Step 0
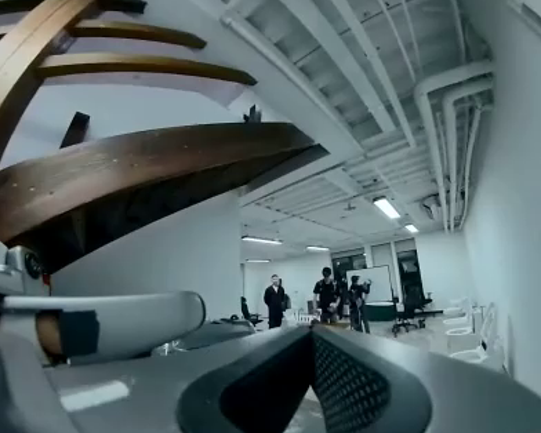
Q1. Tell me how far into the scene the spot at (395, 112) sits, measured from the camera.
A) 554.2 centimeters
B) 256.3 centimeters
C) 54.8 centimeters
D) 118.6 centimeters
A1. D

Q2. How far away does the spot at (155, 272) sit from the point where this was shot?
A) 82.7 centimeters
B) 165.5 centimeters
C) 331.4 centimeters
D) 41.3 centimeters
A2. B

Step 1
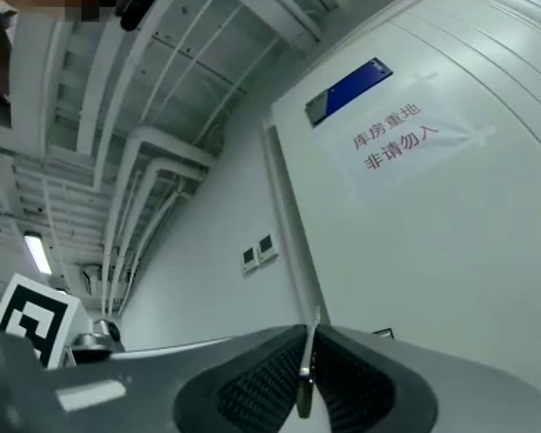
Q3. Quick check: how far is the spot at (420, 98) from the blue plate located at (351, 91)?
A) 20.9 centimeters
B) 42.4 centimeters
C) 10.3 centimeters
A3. A

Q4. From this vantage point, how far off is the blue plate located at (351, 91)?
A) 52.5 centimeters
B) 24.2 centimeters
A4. A

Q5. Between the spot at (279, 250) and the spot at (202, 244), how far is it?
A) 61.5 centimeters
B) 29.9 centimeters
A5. A

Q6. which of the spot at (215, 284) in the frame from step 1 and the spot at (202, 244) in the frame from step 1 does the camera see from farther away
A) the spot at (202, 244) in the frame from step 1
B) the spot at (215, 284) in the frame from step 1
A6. A

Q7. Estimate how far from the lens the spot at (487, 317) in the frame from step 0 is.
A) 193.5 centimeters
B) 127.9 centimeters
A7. B

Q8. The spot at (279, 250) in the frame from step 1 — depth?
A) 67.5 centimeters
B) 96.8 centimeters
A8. A

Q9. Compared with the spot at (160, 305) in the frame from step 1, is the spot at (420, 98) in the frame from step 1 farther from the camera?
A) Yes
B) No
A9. B

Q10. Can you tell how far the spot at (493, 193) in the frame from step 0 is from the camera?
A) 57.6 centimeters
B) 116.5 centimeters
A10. B

